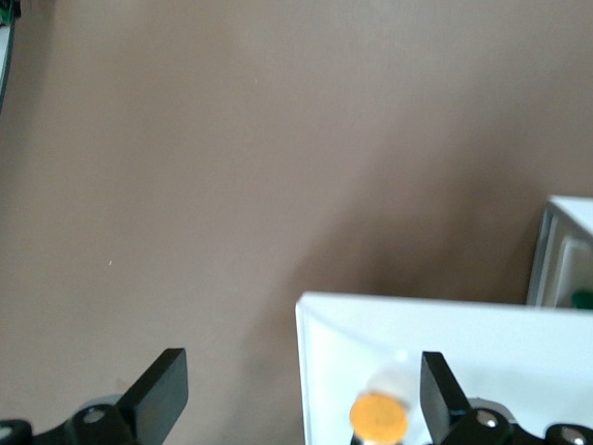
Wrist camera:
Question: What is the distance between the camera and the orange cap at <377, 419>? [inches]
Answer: 10.3 in.

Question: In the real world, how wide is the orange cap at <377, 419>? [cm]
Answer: 3.7 cm.

